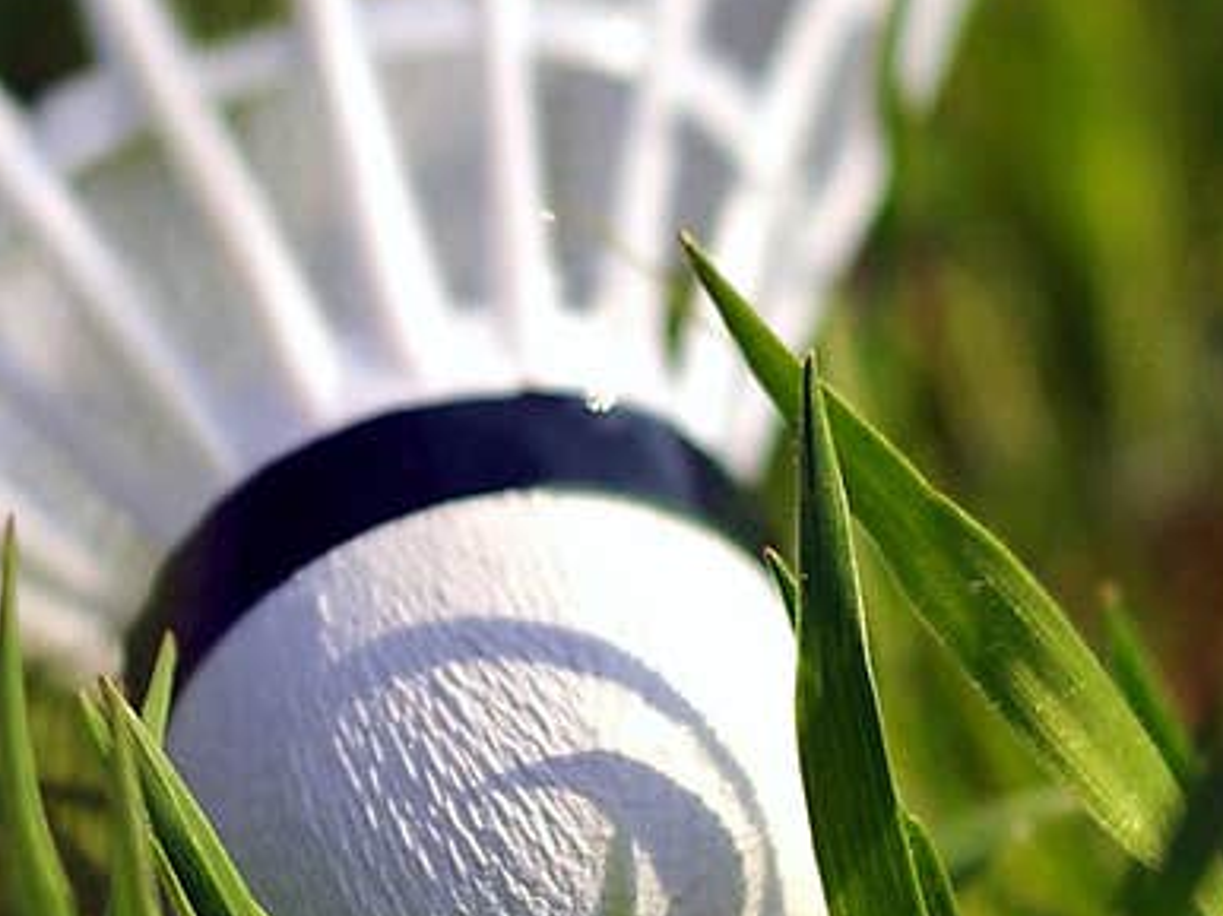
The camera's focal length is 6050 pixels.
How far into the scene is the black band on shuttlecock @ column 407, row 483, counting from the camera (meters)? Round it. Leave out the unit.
0.22

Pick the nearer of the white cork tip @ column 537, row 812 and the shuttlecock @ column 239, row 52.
white cork tip

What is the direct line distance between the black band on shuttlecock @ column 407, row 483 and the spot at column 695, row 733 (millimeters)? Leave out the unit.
15

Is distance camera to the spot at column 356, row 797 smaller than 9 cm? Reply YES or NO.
NO

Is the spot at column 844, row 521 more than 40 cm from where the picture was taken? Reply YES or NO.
NO

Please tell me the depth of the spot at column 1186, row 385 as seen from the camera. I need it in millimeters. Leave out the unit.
279

